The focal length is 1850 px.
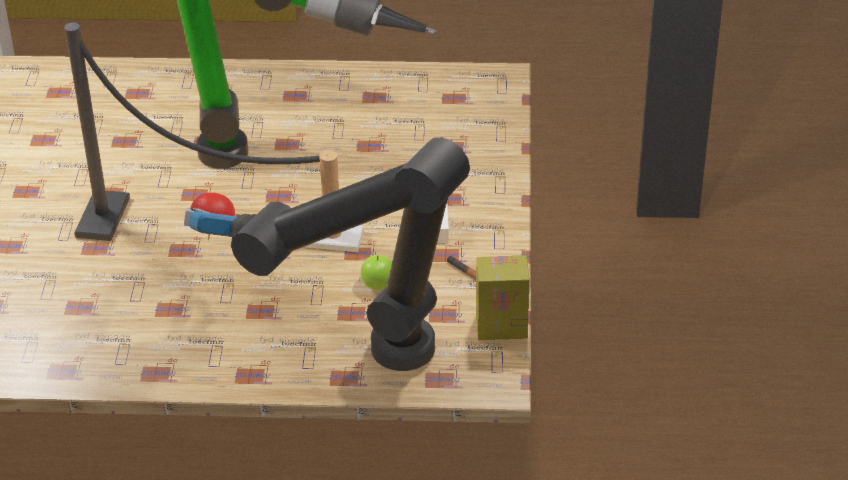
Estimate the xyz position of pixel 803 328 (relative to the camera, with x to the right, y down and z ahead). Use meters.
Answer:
(0.886, 0.207, 4.314)

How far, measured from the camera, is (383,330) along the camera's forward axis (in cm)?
291.4

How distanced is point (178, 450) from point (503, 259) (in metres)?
1.342

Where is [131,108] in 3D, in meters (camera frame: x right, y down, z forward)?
(-0.486, -0.219, 3.074)

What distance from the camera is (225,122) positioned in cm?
329.2

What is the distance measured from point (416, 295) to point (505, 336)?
208 millimetres

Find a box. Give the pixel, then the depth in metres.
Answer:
(502,297), 2.942 metres

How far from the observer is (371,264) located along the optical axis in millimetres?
3067

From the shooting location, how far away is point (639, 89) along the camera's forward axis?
5042 mm

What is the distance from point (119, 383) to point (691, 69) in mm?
1887

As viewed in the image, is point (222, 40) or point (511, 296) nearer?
point (511, 296)

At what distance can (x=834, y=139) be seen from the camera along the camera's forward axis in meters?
4.862

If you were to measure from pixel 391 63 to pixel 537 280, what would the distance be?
3.341 feet

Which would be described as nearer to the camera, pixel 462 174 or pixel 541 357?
pixel 462 174

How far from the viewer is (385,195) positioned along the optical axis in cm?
270.1

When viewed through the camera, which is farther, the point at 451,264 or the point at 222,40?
the point at 222,40

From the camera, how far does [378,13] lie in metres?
3.216

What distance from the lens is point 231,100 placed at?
3.308 metres
